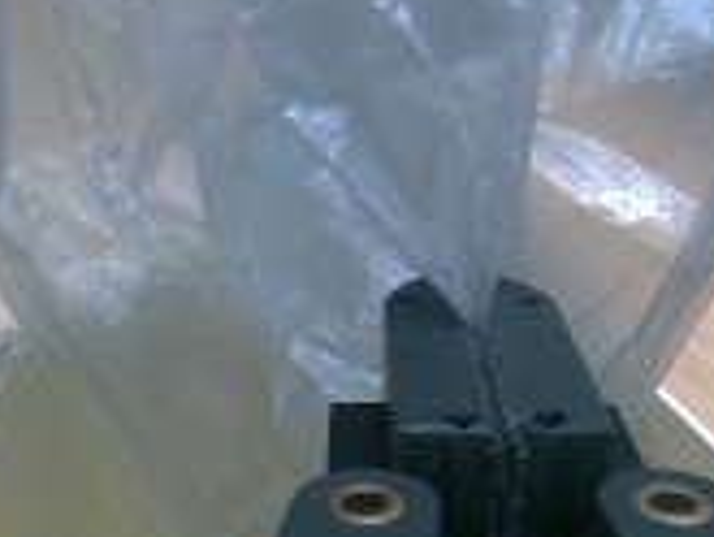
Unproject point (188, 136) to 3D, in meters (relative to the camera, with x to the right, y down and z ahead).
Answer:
(-0.018, -0.014, 0.103)

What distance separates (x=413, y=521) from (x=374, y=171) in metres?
0.041

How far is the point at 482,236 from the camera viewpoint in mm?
94

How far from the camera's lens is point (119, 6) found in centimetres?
10.0

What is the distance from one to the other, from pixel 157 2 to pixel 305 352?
41 millimetres

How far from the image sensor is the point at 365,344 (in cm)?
10.3

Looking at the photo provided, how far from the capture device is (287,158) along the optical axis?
99 mm

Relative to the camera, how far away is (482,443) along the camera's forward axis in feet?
0.255

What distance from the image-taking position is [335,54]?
0.094 metres

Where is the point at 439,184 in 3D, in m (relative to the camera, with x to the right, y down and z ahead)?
(0.008, -0.008, 0.095)

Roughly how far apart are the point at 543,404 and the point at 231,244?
0.136ft

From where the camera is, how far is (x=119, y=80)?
0.104m

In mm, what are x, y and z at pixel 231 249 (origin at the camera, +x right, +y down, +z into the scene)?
(-14, -2, 106)

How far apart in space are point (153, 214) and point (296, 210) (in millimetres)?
21

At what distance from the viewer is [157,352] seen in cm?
12.1

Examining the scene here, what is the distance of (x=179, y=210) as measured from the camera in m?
0.109

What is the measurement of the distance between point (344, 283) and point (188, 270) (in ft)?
0.070
